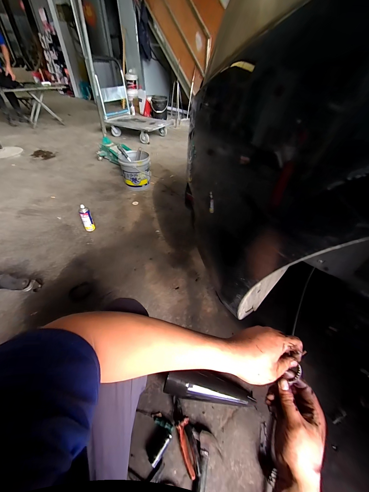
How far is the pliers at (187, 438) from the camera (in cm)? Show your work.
Edges: (176, 397), (195, 480)
True size across the line of sight ≈ 27.1 cm
Size in pixels = √((195 − 176)² + (480 − 397)²) = 85 px
Focal length ≈ 190 px
Distance from the camera = focal length × true size / size in pixels = 190 × 27.1 / 85 = 60.6 cm
